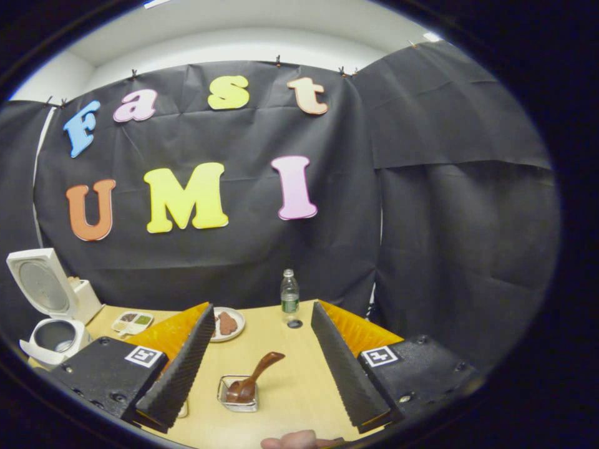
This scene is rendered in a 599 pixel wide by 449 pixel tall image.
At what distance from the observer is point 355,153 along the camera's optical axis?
3.256 feet

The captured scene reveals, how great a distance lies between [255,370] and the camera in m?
0.275

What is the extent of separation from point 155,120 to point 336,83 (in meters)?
1.118

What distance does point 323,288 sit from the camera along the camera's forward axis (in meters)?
0.936

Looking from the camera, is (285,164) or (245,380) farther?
(285,164)

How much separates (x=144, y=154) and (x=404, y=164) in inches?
47.60

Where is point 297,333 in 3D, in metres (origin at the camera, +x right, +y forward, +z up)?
(0.009, 0.556, -0.390)

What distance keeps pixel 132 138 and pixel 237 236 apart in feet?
2.444

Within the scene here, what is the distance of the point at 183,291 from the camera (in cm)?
72.4

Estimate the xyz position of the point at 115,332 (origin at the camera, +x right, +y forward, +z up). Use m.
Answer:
(-0.630, 0.385, -0.452)

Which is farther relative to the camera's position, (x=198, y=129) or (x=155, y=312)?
(x=198, y=129)

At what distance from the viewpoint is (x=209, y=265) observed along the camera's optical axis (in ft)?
2.503

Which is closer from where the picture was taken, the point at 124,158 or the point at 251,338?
the point at 251,338

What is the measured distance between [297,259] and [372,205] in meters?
0.492

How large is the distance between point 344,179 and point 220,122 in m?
0.673

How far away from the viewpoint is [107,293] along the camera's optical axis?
1.823ft

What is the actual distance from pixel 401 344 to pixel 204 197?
2.804 ft

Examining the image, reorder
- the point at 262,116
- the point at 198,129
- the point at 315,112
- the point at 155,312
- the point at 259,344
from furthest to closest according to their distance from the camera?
the point at 315,112
the point at 262,116
the point at 198,129
the point at 155,312
the point at 259,344

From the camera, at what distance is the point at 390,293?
92.0cm

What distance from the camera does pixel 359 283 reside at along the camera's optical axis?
1008mm

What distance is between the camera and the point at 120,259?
24.18 inches

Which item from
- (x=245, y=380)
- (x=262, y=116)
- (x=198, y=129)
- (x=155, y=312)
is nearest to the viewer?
(x=245, y=380)

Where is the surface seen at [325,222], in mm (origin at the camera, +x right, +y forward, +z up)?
(121, 933, 11)
